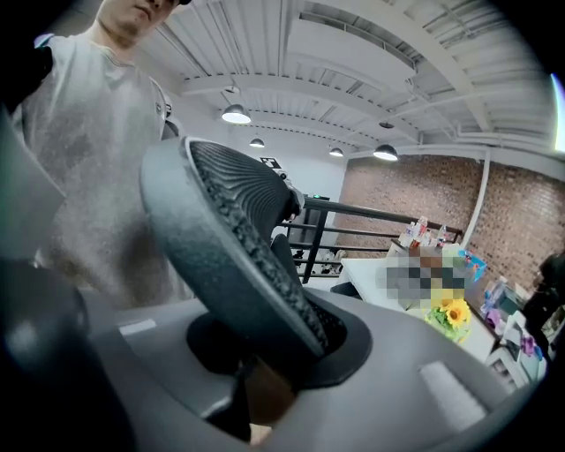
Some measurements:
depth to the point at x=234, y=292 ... 0.2 ft
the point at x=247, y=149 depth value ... 17.8 ft
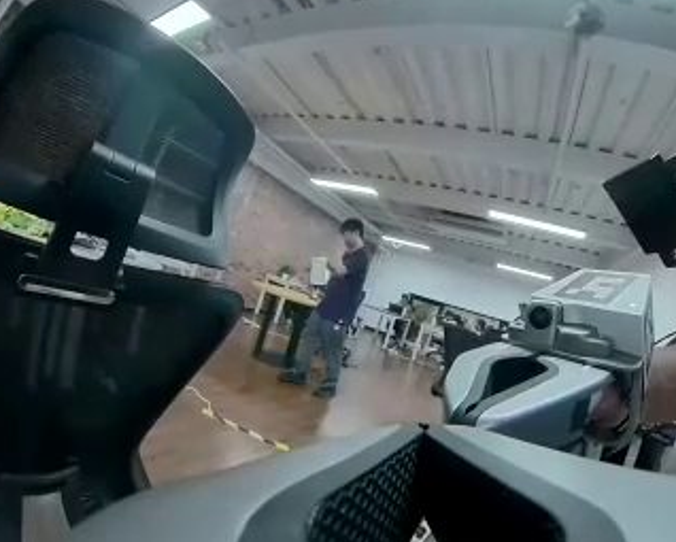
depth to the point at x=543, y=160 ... 8.8 ft
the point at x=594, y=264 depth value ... 12.8 ft
